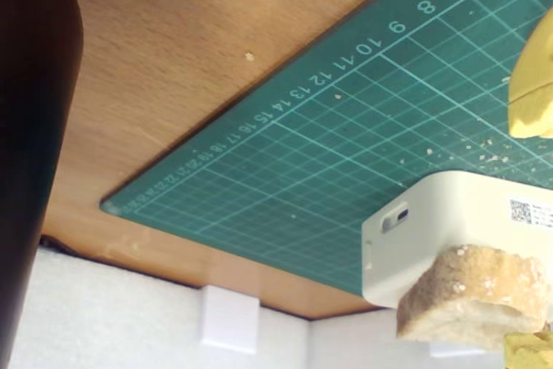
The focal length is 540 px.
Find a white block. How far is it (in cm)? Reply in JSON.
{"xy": [228, 307], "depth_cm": 64.9}
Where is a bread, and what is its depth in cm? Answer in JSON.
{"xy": [474, 300], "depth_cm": 29.0}
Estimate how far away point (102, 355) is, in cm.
55.6
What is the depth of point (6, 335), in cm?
16.2
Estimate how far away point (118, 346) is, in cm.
56.8
